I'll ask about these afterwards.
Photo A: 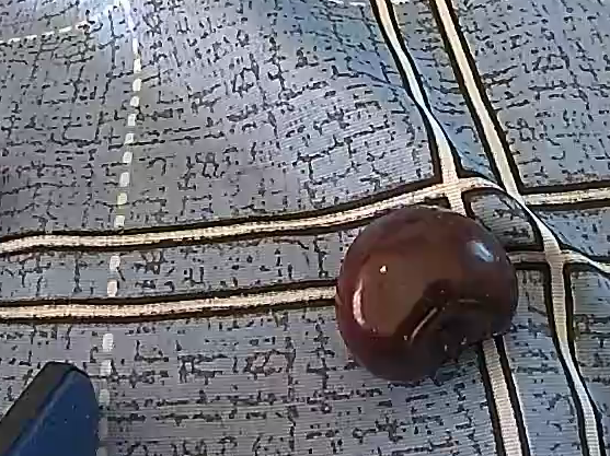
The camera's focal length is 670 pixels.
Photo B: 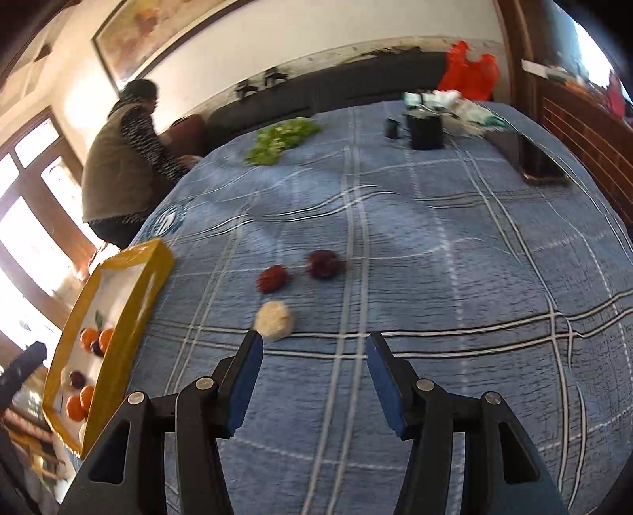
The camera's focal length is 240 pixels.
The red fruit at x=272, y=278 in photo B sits 8.3 inches from the camera.
